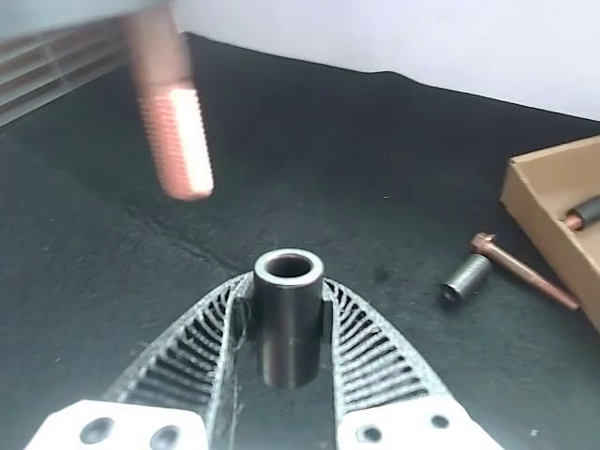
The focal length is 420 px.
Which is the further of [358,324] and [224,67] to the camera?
[224,67]

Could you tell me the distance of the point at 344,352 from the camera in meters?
0.100

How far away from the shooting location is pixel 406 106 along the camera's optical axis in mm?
445

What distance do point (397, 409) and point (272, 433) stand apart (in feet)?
0.657

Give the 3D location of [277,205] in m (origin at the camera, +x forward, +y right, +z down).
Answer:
(0.376, -0.017, -0.011)

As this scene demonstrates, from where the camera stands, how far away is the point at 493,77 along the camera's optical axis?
0.415m

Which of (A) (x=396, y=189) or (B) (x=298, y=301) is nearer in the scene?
(B) (x=298, y=301)

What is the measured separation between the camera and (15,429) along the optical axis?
0.278m

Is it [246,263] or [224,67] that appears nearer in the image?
[246,263]

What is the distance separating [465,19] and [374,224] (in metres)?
0.217

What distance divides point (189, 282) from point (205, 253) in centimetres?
2.9

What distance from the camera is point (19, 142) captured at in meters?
0.547

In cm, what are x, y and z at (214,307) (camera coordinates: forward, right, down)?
(11.4, -2.2, 2.4)

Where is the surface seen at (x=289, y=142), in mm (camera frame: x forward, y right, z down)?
(437, -8, -78)

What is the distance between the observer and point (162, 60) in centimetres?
9.5

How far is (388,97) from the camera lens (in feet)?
1.514

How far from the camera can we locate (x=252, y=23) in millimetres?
559

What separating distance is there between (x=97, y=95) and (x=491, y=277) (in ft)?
1.809

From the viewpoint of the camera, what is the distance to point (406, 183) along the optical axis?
36.9 cm

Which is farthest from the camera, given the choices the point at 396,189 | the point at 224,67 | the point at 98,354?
the point at 224,67

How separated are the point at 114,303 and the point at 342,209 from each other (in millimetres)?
198

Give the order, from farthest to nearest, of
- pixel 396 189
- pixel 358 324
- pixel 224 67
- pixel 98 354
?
pixel 224 67 → pixel 396 189 → pixel 98 354 → pixel 358 324

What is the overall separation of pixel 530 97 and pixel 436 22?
0.114m
